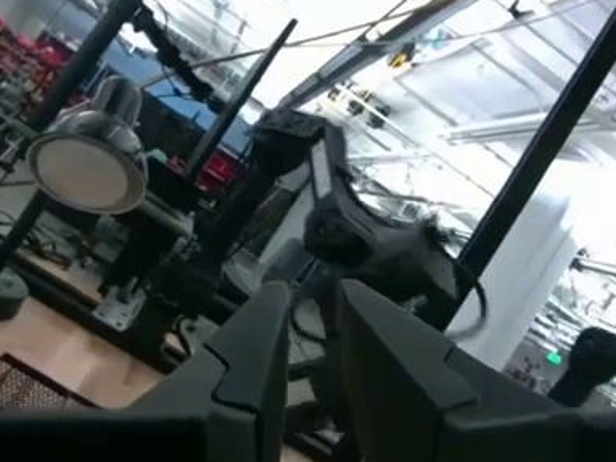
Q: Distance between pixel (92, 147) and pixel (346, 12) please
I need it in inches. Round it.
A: That's roughly 156 inches.
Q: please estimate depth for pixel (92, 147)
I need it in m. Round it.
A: Roughly 0.51 metres.
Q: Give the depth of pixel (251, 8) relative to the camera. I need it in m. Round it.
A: I'd say 4.44 metres.
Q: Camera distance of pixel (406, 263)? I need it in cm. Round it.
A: 48 centimetres.
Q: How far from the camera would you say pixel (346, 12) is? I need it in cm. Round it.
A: About 409 centimetres.
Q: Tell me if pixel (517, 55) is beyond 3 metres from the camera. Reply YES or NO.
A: YES
